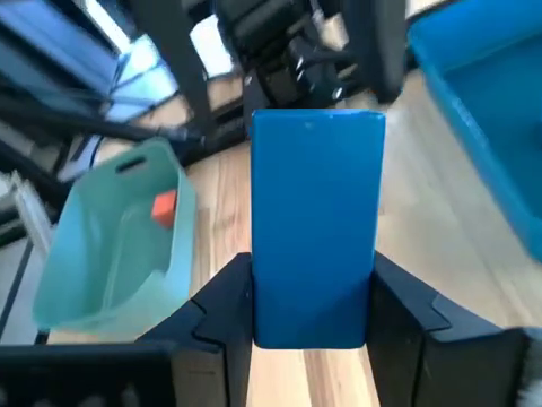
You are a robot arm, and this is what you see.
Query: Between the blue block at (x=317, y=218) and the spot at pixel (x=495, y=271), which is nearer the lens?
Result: The blue block at (x=317, y=218).
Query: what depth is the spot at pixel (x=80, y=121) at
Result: 43.1 centimetres.
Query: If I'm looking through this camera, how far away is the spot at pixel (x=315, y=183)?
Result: 8.3 centimetres.
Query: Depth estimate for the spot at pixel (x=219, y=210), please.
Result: 42.8 centimetres.
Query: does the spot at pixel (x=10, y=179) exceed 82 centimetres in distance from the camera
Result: Nope.
